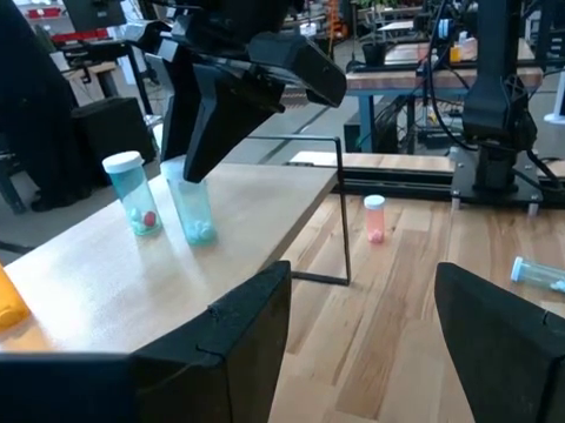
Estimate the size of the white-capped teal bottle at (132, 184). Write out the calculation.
Physical span ≈ 6.5 cm
Endpoints: (118, 153), (154, 231)
Span in pixels = √((154 − 118)² + (231 − 153)²) = 86 px
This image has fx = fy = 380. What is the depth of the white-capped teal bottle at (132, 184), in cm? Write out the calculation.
Depth = focal length × physical span ÷ span in pixels = 380 × 6.5 ÷ 86 = 28.7 cm
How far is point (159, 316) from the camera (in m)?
0.217
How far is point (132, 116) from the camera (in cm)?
290.2
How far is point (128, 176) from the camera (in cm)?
28.0
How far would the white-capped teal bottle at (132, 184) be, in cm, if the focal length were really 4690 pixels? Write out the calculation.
Depth = focal length × physical span ÷ span in pixels = 4690 × 6.5 ÷ 86 = 354.5 cm
